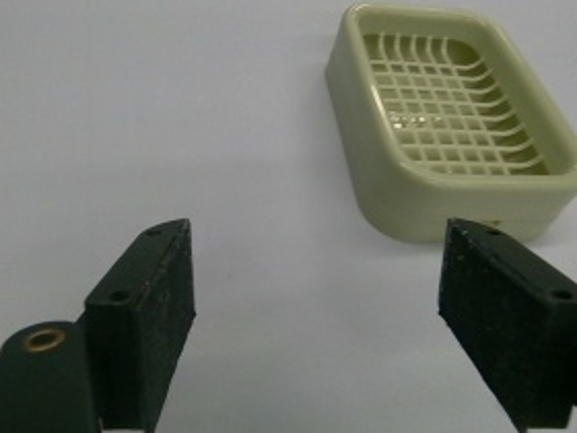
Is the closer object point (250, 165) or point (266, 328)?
point (266, 328)

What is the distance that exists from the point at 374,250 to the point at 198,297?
0.230ft

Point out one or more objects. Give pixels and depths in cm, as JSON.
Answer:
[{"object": "soap dish", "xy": [454, 118], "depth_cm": 21.0}]

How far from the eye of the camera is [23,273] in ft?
0.49

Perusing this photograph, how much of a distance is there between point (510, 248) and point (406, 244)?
9.3 cm

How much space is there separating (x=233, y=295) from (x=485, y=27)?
7.37 inches

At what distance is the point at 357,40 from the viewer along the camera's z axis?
203 mm

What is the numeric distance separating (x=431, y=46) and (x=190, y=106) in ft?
0.43

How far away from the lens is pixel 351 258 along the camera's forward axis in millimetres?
173

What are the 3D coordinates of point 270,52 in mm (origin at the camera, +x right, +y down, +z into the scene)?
(-10, -90, 247)

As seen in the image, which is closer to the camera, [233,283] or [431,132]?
[233,283]

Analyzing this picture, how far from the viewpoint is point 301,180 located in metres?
0.19

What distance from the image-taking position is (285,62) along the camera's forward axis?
0.795ft

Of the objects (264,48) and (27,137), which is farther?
(264,48)

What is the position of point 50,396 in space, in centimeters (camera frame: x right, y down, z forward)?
(-3.0, 2.2, 5.4)

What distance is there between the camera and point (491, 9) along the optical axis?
1.022ft

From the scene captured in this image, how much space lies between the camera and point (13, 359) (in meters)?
0.06

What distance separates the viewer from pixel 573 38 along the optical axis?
0.996ft
